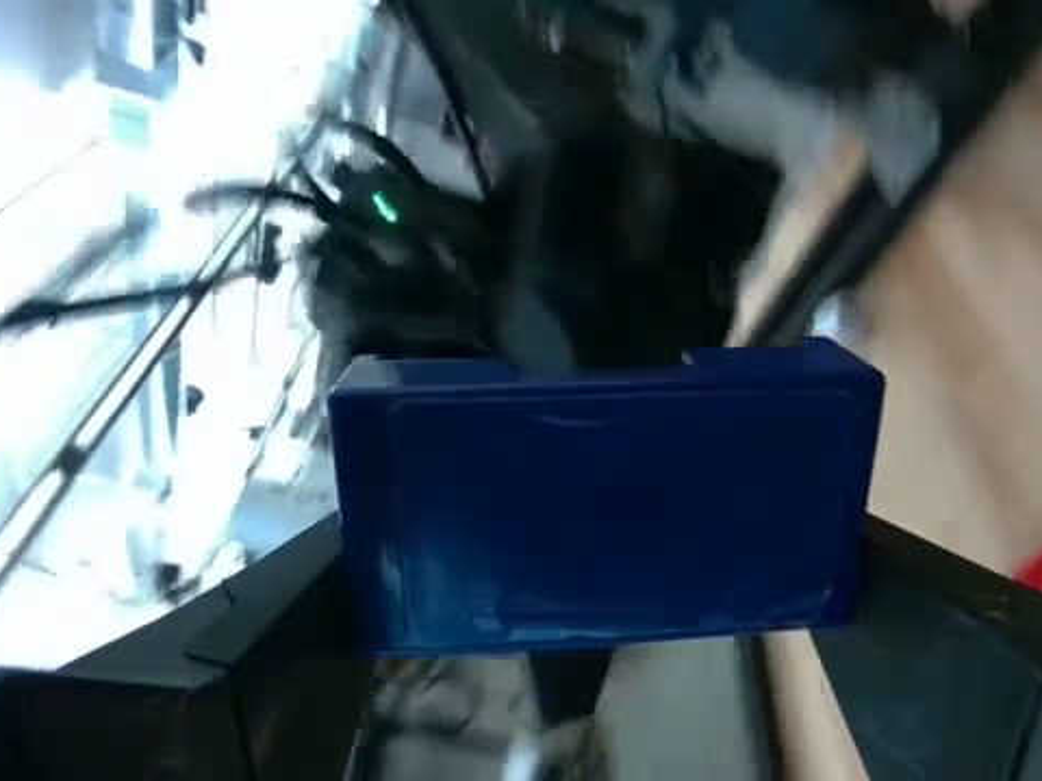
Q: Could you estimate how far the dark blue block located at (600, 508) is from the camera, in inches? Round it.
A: 3 inches.
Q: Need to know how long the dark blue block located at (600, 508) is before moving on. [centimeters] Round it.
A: 6 centimeters.
